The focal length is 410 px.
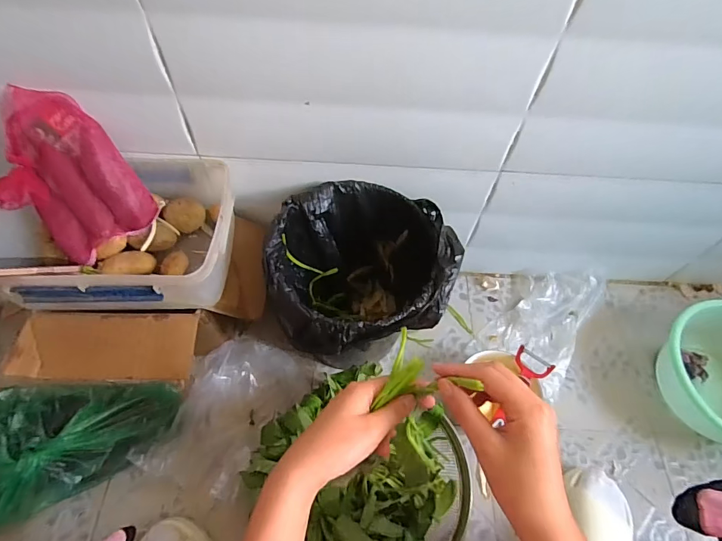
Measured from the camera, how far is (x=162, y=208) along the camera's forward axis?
620mm

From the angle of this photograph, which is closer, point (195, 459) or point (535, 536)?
point (535, 536)

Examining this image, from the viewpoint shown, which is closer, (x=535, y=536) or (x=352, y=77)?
(x=535, y=536)

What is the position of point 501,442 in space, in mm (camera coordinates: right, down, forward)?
(100, 122, 289)

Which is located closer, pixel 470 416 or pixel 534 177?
pixel 470 416

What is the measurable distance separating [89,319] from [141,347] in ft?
0.292

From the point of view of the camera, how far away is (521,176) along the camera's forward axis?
2.867ft

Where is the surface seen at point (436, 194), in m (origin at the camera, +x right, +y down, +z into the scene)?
(0.163, -0.165, 0.883)

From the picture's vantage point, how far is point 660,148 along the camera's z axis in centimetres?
75.5

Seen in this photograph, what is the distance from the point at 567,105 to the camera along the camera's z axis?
81.3 cm

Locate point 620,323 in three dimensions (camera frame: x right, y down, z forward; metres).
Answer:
(0.546, 0.111, 0.857)

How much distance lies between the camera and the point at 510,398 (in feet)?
0.971

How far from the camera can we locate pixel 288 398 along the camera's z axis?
0.698m

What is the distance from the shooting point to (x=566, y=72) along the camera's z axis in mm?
787

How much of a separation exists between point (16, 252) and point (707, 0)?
109.6 centimetres

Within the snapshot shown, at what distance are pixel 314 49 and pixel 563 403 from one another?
76.2 centimetres

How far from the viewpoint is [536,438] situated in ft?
0.922

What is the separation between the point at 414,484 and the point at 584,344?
21.00 inches

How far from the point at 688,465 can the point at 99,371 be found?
960mm

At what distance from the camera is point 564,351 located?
2.581 ft

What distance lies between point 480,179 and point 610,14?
35.1cm

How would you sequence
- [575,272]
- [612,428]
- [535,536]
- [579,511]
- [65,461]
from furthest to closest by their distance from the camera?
1. [575,272]
2. [612,428]
3. [579,511]
4. [65,461]
5. [535,536]

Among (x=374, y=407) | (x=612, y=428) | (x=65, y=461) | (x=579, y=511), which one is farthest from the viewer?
(x=612, y=428)
